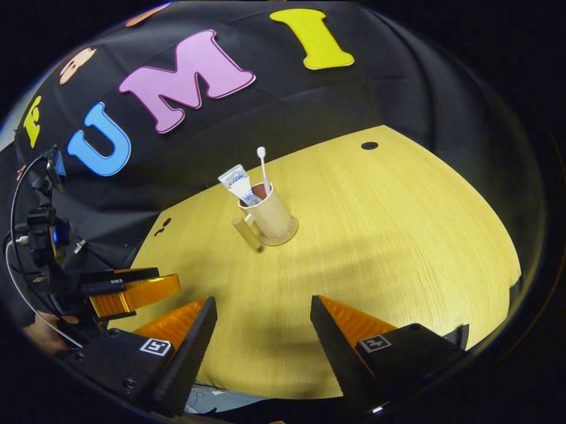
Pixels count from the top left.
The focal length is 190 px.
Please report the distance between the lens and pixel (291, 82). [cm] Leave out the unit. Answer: 43.7
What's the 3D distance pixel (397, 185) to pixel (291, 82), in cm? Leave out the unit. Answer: 43.1
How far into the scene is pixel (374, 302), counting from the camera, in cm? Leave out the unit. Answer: 21.3
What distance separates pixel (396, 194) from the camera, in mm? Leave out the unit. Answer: 336
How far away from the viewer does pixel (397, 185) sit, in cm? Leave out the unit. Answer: 35.1
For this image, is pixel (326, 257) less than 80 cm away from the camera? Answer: yes
